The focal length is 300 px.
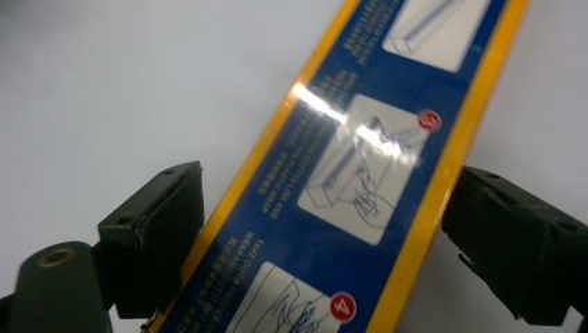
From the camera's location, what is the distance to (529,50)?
14.6 cm

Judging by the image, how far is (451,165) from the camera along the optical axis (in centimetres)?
8.1

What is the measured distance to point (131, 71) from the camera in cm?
17.4

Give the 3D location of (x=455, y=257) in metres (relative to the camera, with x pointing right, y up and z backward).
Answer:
(0.065, -0.037, -0.120)

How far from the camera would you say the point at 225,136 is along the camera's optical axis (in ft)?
0.497

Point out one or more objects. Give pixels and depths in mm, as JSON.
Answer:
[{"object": "box", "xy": [387, 104], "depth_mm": 100}]

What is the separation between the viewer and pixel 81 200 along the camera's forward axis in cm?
15.0

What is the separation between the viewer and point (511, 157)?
130 millimetres

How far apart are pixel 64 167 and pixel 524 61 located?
0.239 meters

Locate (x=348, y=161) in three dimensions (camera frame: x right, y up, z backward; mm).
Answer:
(18, 1, -96)

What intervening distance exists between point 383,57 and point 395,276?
7.2 centimetres

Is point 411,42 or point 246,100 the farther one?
point 246,100

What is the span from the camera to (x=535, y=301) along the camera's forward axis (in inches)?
2.56

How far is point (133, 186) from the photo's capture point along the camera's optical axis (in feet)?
0.488

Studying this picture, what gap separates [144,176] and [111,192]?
0.060ft

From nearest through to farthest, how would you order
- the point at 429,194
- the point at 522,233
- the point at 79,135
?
the point at 522,233
the point at 429,194
the point at 79,135

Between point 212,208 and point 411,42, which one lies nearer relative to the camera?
point 411,42

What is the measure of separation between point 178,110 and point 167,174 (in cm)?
8.5
